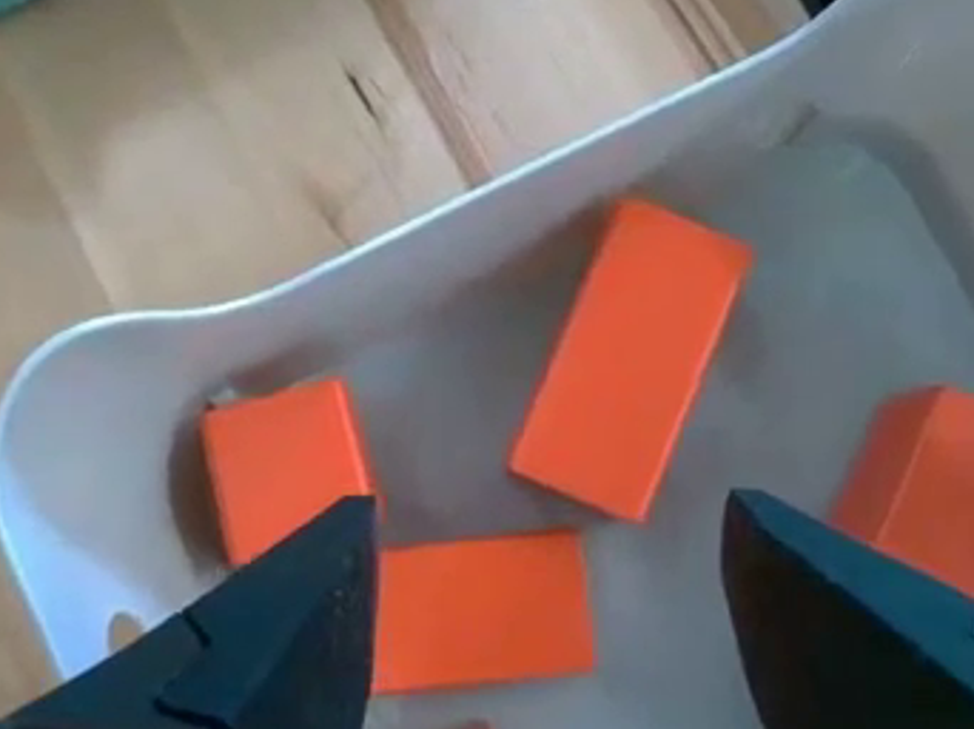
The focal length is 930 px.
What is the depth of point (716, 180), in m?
0.217
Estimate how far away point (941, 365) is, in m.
0.215
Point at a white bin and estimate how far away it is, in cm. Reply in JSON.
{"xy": [895, 129], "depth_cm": 21.1}
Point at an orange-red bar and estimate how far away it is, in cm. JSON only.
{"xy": [647, 314], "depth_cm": 18.5}
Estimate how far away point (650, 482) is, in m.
0.180
